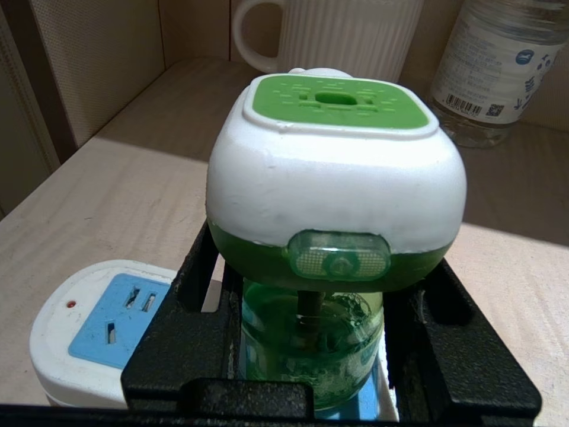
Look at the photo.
Guess how far the power strip at (77,332) is from the lens.
Answer: 12.5 cm
In this image, is the point at (471,124) over 70 cm away from the camera?
Answer: No
In this image, which is closer: the point at (348,38) or the point at (59,392)?
Answer: The point at (59,392)
does the point at (153,297) exceed 30 cm in distance from the camera
Answer: No
the camera and the point at (496,188) less than 40 cm apart?
Answer: Yes
How far is the point at (278,21) from me, looking through this camera?
Answer: 28.0 cm
